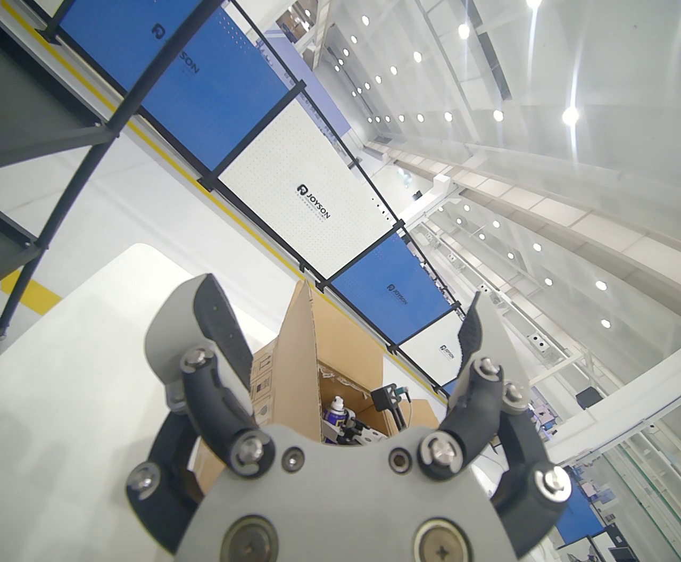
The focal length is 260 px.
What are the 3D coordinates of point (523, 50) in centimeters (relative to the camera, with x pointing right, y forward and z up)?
(306.1, 402.7, 402.4)

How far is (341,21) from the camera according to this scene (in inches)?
246.65

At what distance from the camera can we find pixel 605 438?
4.047 meters

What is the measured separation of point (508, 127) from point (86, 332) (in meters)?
7.246

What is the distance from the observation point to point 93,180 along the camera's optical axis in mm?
1266

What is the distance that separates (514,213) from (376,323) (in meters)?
5.144

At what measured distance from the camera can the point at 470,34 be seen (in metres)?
4.459

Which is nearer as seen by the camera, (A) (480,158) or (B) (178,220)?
(B) (178,220)

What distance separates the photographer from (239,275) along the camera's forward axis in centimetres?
183.6

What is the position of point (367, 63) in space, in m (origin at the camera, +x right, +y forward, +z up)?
(0.536, 6.769, 6.007)

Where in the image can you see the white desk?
(80,347)

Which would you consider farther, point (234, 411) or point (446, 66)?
point (446, 66)

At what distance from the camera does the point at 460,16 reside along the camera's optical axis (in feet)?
14.218

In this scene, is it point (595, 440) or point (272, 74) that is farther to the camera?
point (595, 440)

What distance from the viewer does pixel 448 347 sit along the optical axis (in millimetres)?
3694

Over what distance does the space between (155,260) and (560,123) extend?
6493 millimetres

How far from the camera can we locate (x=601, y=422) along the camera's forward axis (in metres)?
4.229

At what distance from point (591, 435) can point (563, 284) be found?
3.294m
